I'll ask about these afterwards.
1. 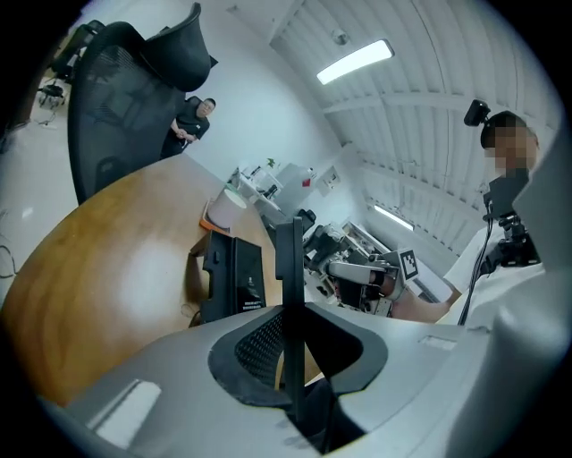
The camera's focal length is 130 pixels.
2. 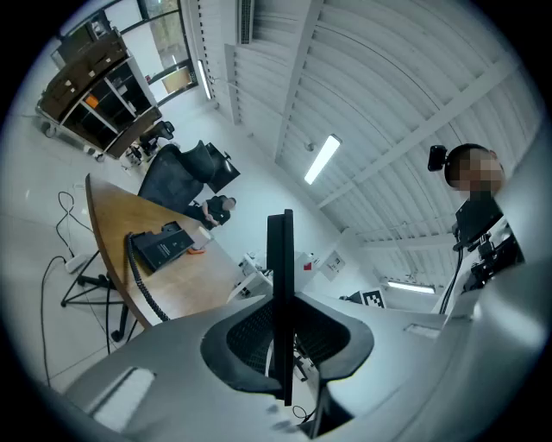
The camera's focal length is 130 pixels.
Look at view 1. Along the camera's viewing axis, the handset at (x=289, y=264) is 11 cm out.
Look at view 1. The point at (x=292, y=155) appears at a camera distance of 227 cm.
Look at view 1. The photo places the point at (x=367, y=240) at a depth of 347 cm.
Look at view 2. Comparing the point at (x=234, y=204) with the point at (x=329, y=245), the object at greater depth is the point at (x=329, y=245).
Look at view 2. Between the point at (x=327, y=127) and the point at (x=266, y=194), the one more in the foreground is the point at (x=327, y=127).
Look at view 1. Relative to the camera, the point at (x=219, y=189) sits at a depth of 64 cm.
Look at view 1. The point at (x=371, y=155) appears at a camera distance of 231 cm.
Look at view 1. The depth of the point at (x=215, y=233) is 21 cm.
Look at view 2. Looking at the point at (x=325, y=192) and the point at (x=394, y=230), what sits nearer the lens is the point at (x=394, y=230).
